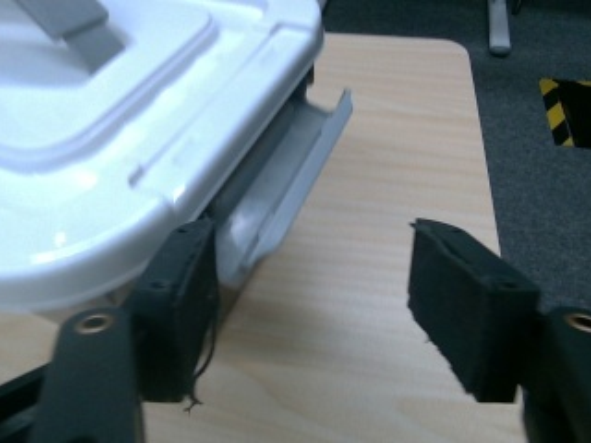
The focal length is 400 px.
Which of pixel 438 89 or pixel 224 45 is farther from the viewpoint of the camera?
pixel 438 89

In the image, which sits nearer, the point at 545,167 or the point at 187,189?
the point at 187,189

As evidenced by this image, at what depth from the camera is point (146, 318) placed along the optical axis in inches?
2.63

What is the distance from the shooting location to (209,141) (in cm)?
12.4

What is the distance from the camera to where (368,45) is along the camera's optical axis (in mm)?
396

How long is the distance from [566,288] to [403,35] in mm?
1153

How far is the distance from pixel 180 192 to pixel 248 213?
0.032 metres

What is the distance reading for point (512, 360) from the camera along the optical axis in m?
0.073

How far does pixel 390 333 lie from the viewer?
213 millimetres

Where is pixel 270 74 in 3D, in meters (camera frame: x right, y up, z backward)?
(-0.009, 0.053, -0.146)

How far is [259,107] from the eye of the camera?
0.137 m

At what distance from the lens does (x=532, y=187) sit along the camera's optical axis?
43.98 inches

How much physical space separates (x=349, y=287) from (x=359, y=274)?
1.0cm

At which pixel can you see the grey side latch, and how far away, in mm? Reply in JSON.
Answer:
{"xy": [296, 176], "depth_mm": 146}

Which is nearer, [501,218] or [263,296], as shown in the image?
[263,296]

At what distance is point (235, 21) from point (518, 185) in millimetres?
1143

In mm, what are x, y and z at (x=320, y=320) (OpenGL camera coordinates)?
(13, -53, -218)

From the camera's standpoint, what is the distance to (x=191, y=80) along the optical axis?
148 mm
